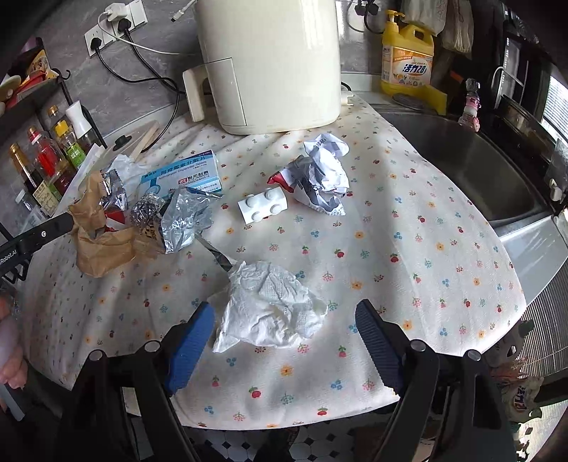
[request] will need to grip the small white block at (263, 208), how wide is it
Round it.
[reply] 2 centimeters.
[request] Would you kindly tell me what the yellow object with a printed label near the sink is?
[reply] It is a yellow plastic bottle with a printed label.
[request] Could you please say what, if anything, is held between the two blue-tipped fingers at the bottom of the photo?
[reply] The blue-tipped fingers are open and are not holding anything.
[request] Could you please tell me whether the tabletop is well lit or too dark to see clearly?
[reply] The tabletop is well lit and can be seen clearly.
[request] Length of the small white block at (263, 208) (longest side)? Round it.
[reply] 4 centimeters.
